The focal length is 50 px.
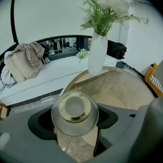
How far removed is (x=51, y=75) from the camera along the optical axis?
16.43 inches

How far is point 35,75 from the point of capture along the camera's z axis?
320mm

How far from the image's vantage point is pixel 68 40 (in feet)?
1.92

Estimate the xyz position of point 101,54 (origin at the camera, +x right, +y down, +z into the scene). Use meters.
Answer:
(0.082, -0.107, 0.174)

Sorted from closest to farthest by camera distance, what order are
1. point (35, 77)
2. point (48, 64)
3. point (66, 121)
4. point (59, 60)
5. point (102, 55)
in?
1. point (66, 121)
2. point (102, 55)
3. point (35, 77)
4. point (48, 64)
5. point (59, 60)

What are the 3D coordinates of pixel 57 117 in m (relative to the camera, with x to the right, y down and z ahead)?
(-0.037, 0.058, 0.059)

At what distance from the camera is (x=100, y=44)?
0.14 metres

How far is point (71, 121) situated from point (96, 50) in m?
0.21

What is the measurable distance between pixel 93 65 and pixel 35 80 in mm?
513

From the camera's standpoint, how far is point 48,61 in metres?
0.49

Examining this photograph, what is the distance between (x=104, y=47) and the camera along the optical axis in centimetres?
15.8

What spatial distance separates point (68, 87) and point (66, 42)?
782 millimetres

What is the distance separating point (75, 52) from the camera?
2.277ft

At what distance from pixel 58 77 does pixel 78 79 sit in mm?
319

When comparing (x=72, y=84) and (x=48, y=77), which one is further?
(x=48, y=77)

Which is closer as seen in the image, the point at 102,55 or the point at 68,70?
the point at 102,55

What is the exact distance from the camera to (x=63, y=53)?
0.62 metres
